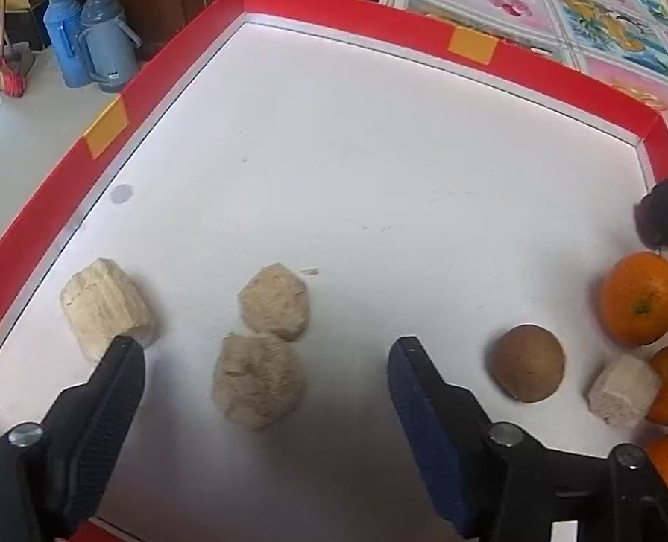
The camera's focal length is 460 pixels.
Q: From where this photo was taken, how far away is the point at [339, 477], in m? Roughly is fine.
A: About 0.12 m from the camera.
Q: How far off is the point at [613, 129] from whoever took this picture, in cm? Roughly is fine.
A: The depth is 23 cm.
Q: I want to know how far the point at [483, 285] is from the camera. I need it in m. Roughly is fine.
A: 0.16 m.
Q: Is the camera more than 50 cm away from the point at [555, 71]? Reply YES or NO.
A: NO
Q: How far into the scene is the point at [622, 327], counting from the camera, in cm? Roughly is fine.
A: 15 cm, roughly.
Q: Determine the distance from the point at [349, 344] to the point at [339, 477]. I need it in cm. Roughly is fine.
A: They're about 4 cm apart.
